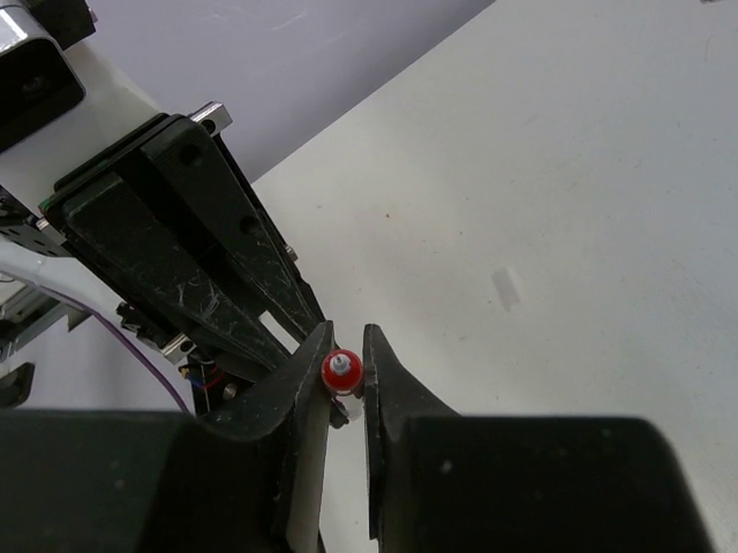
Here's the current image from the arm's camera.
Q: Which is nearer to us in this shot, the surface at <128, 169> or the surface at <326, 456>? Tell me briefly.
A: The surface at <128, 169> is closer.
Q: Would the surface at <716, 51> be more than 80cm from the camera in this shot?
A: no
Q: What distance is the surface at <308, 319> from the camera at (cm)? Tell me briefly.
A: I'd say 17.4cm.
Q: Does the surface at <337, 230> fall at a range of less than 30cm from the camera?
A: no
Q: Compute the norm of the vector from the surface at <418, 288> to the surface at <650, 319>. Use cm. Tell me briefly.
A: My estimate is 21.8cm.
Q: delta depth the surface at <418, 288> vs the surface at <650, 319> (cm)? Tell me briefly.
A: The surface at <418, 288> is farther by 12.3cm.
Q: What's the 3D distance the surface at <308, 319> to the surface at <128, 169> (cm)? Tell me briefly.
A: My estimate is 8.4cm.
